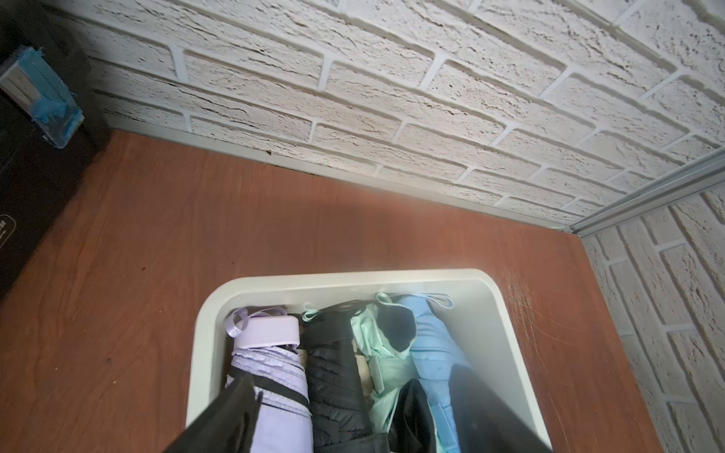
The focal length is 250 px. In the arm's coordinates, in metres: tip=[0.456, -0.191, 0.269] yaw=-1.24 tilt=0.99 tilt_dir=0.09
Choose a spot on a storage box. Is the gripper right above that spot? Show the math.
Storage box: pixel (477, 321)
Going straight down, the gripper lands at: (300, 375)
Error right in the image: about 0.200 m
Error up in the image: about 0.051 m
Image right, in the arm's axes = (cos(yaw), sin(yaw)) = (cos(-1.24), sin(-1.24)) = (0.325, -0.946)
Image up, in the arm's axes = (-sin(yaw), cos(yaw)) = (0.946, 0.325)
Move = error right * image right + error up * image up = 0.200 * (0.325, -0.946) + 0.051 * (0.946, 0.325) = (0.113, -0.173) m
New position = tip + move = (0.456, -0.191) + (0.113, -0.173) = (0.569, -0.364) m
Distance to move = sqrt(0.113^2 + (-0.173)^2) = 0.207 m
Lined up (within 0.02 m)? 0.207 >= 0.02, so no
